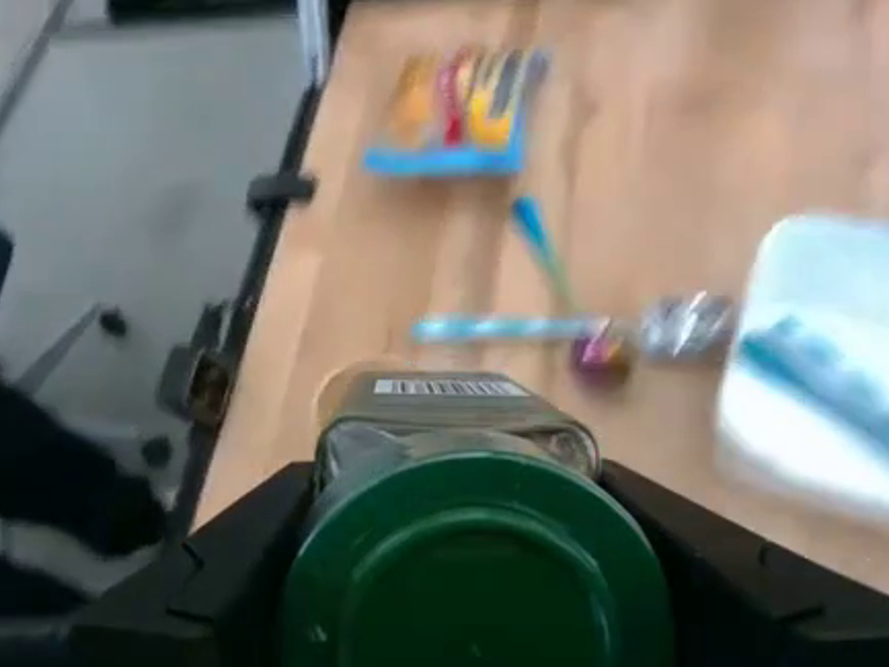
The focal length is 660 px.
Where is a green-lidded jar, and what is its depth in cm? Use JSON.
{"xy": [471, 565], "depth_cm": 6.9}
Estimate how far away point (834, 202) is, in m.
0.434
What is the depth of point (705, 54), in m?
0.509
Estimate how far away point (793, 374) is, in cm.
38.9
